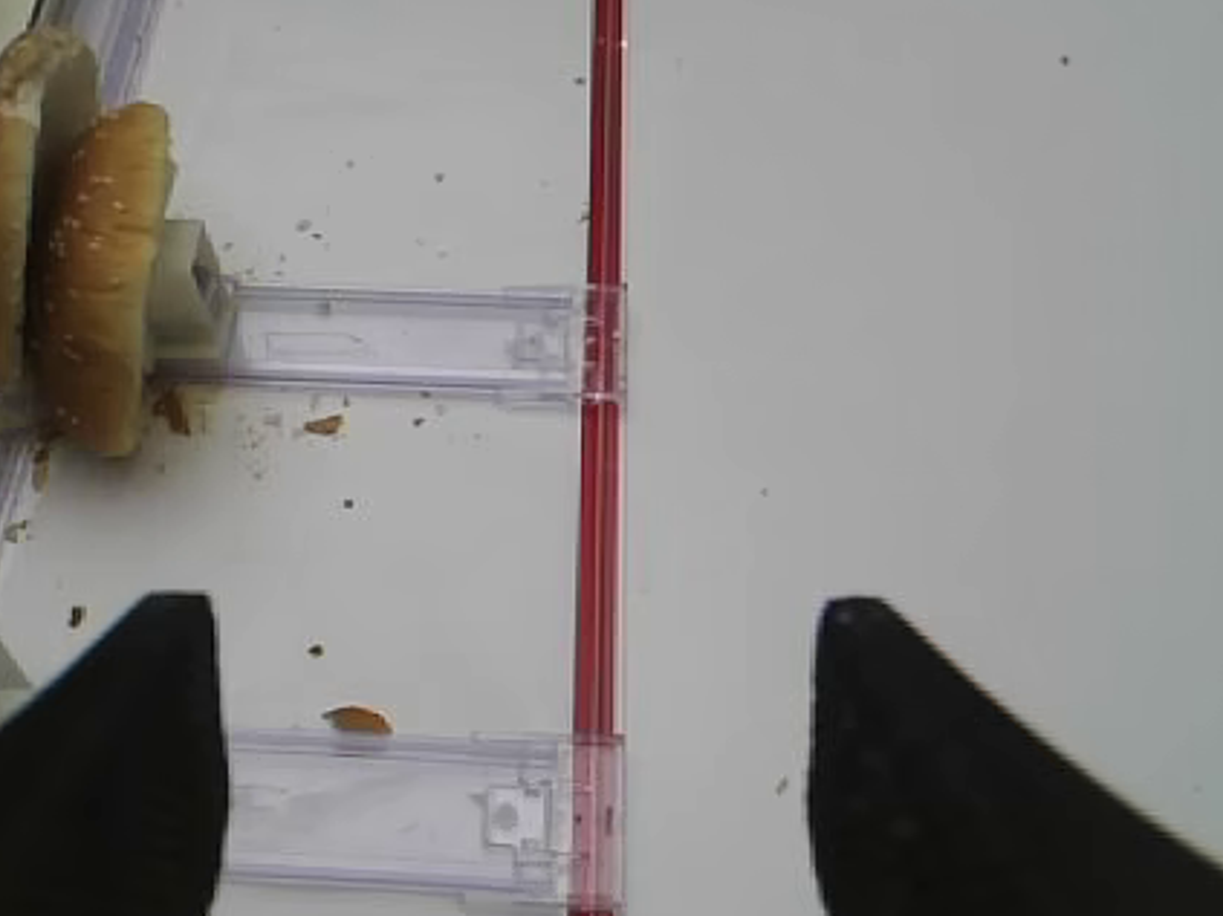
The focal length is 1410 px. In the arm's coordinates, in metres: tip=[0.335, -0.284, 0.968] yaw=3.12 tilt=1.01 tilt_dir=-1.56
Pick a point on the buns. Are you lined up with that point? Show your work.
Buns: at (53, 278)
Going straight down, the gripper lands: below the picture
Offset right in the picture ≈ -0.117 m
Offset up in the picture ≈ 0.161 m
Picture right, in the arm's axes = (cos(yaw), sin(yaw)) = (cos(3.12), sin(3.12)) = (-1.000, 0.022)
Picture up, in the arm's axes = (-sin(yaw), cos(yaw)) = (-0.022, -1.000)
Move = offset right × picture right + offset up × picture up = -0.117 × (-1.000, 0.022) + 0.161 × (-0.022, -1.000) = (0.113, -0.164) m
Target = tip + move = (0.335, -0.284) + (0.113, -0.164) = (0.448, -0.448) m
Length of the move = √(0.113² + (-0.164)²) = 0.199 m
Lined up (within 0.02 m)? 0.199 ≥ 0.02, so no
